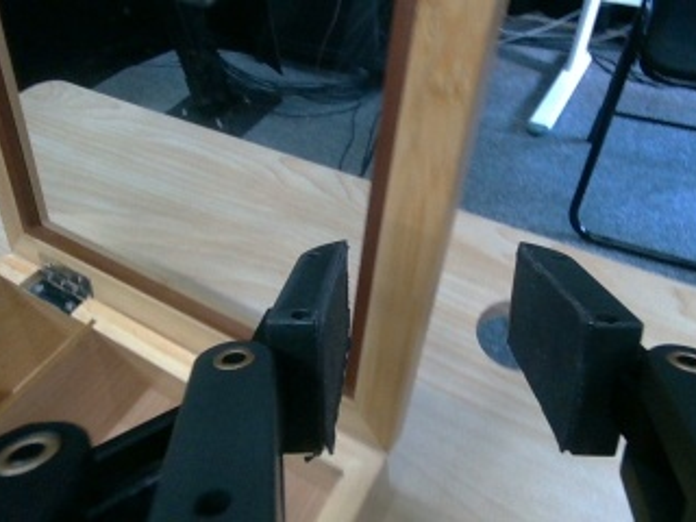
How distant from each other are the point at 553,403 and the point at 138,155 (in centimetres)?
43.0

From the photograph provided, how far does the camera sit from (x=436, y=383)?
26.6 centimetres

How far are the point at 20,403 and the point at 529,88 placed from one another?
1.612 metres

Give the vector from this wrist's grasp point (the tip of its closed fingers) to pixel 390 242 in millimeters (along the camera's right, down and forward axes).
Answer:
(-5, -14, 29)

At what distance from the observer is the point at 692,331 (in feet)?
0.879

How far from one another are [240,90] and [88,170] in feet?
3.940

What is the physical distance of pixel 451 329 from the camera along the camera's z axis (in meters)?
0.288

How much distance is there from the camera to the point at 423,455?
0.242 meters

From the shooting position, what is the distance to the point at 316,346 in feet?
0.248

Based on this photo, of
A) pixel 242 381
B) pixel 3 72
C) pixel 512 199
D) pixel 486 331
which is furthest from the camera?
pixel 512 199

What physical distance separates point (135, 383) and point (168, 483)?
0.237 m

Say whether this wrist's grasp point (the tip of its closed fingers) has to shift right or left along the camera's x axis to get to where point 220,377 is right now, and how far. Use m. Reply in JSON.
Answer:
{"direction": "left", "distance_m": 0.035}

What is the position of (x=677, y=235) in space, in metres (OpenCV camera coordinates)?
(0.778, -0.059, 1.052)

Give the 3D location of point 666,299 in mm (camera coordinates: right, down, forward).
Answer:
(203, 24, 284)

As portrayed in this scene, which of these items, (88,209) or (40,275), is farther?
(88,209)

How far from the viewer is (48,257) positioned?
0.243m

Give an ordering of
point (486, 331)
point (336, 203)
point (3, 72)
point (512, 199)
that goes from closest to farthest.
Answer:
point (3, 72) < point (486, 331) < point (336, 203) < point (512, 199)

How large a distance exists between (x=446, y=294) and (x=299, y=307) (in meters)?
0.237

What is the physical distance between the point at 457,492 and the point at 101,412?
18.5 centimetres

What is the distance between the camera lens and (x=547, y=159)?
1.267 meters

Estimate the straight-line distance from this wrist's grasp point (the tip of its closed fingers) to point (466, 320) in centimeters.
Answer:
19.0

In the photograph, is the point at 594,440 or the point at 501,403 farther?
the point at 501,403

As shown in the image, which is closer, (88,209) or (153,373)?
(153,373)

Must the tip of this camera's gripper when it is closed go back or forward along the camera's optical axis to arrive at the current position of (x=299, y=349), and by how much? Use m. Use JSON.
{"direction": "back", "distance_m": 0.036}

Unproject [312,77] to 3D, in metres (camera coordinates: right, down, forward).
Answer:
(-0.114, -0.603, 1.559)

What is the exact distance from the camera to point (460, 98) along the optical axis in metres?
0.115

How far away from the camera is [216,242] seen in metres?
0.354
